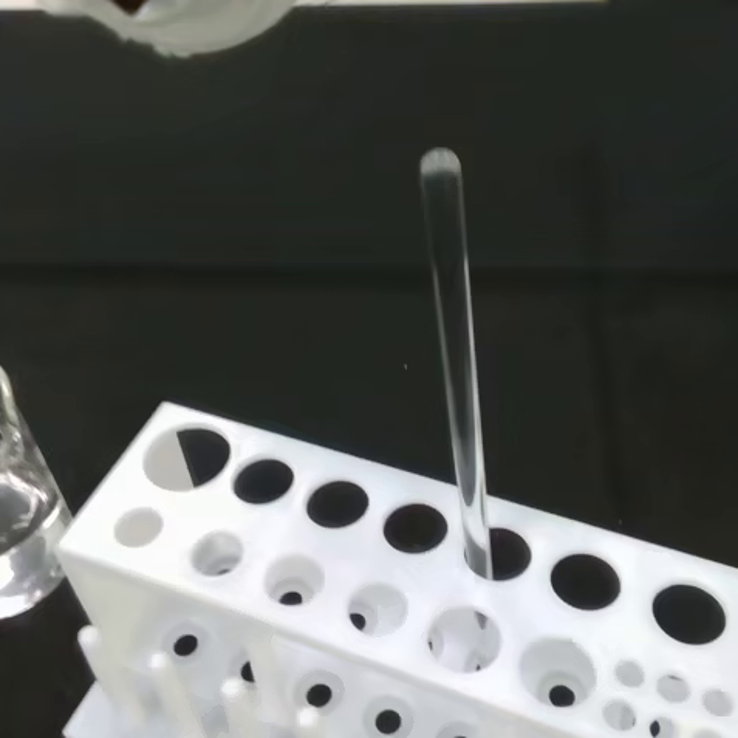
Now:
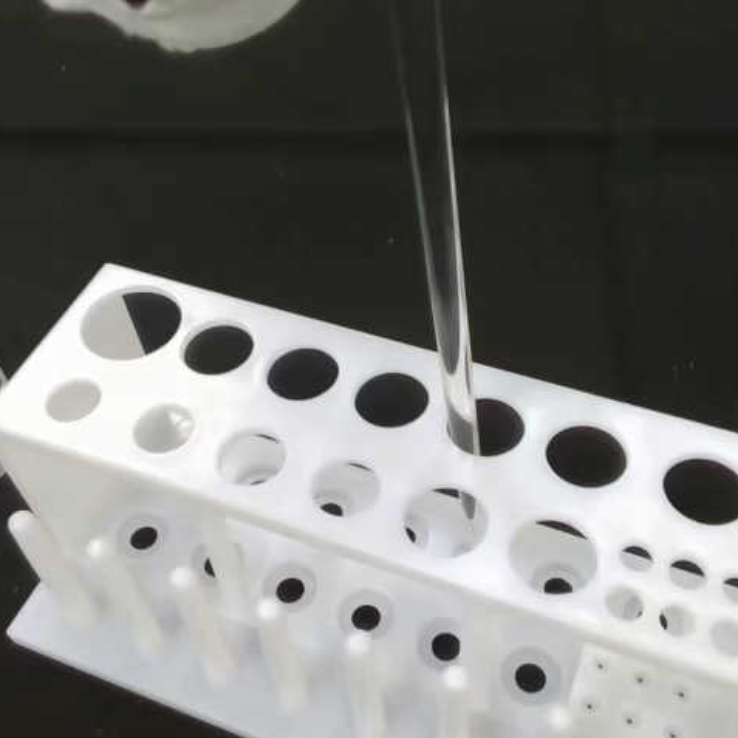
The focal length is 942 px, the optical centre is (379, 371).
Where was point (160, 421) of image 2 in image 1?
[213, 546]
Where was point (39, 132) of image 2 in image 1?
[86, 263]
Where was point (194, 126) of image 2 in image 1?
[226, 258]
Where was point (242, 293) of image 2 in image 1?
[271, 415]
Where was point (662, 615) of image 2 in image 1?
[652, 724]
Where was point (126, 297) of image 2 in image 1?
[180, 433]
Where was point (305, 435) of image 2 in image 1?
[340, 560]
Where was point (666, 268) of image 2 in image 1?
[654, 395]
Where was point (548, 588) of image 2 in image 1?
[553, 699]
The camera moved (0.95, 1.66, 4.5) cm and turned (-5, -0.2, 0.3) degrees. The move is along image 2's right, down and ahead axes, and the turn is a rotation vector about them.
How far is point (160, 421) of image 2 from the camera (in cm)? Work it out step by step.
In image 1: (213, 546)
Lens distortion: small
With the camera's turn undone = (213, 546) rotated by (5, 0.2, -0.3) degrees = (219, 463)
Parallax in x = 219 − 160 = 59 px
Pixels from centre = 219 − 379 = -160 px
Depth = (focal length × move right − pixels from centre × move ahead) ÷ parallax = (942 × 0.95 − (-160) × 4.5) ÷ 59 = (894.9 − (-720)) ÷ 59 = 1614.9 ÷ 59 = 27.4 cm
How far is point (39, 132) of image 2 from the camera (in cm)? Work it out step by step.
In image 1: (86, 263)
Lens distortion: small
With the camera's turn undone = (86, 263) rotated by (5, 0.2, -0.3) degrees = (85, 180)
Parallax in y = 180 − 132 = 48 px
Pixels from centre = 180 − 371 = -191 px
Depth = (focal length × move down − pixels from centre × move ahead) ÷ parallax = (942 × 1.66 − (-191) × 4.5) ÷ 48 = (1563.72 − (-859.5)) ÷ 48 = 2423.22 ÷ 48 = 50.5 cm
